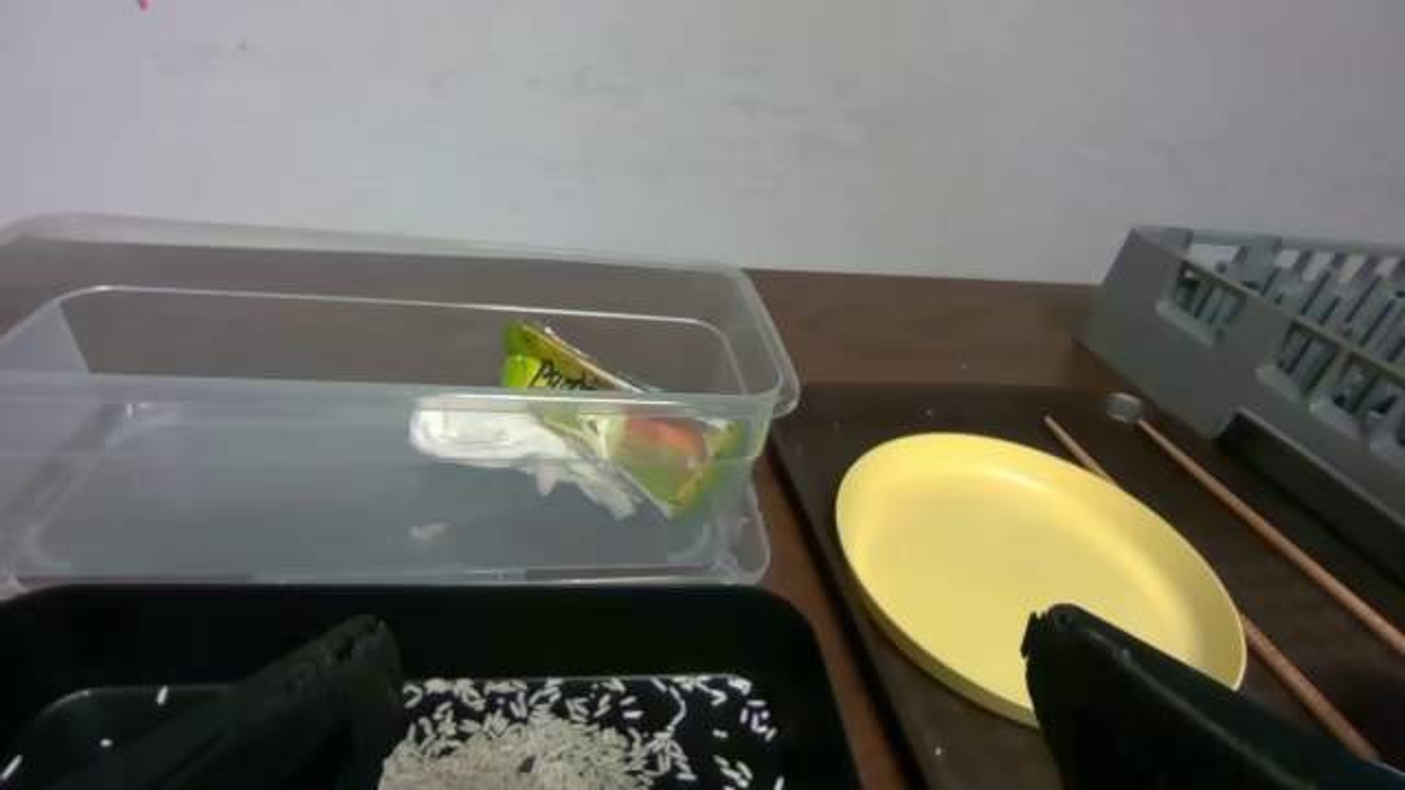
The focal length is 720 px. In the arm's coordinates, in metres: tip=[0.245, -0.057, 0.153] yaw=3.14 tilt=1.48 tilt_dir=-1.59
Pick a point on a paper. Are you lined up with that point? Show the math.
Paper: at (495, 431)
Spot straight below the gripper: below the picture
Error right in the picture: about -0.063 m
Error up in the picture: about 0.150 m
Picture right, in the arm's axes = (cos(yaw), sin(yaw)) = (cos(3.14), sin(3.14)) = (-1.000, 0.002)
Picture up, in the arm's axes = (-sin(yaw), cos(yaw)) = (-0.002, -1.000)
Move = error right * picture right + error up * picture up = -0.063 * (-1.000, 0.002) + 0.150 * (-0.002, -1.000) = (0.063, -0.150) m
New position = tip + move = (0.245, -0.057) + (0.063, -0.150) = (0.308, -0.207) m
Length of the move = sqrt(0.063^2 + (-0.150)^2) = 0.163 m
Lined up (within 0.02 m)? 0.163 >= 0.02, so no
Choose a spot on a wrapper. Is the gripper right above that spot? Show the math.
Wrapper: at (626, 429)
Spot straight below the gripper: below the picture
Error right in the picture: about -0.017 m
Error up in the picture: about 0.159 m
Picture right, in the arm's axes = (cos(yaw), sin(yaw)) = (cos(3.14), sin(3.14)) = (-1.000, 0.002)
Picture up, in the arm's axes = (-sin(yaw), cos(yaw)) = (-0.002, -1.000)
Move = error right * picture right + error up * picture up = -0.017 * (-1.000, 0.002) + 0.159 * (-0.002, -1.000) = (0.017, -0.159) m
New position = tip + move = (0.245, -0.057) + (0.017, -0.159) = (0.262, -0.216) m
Length of the move = sqrt(0.017^2 + (-0.159)^2) = 0.160 m
Lined up (within 0.02 m)? 0.160 >= 0.02, so no
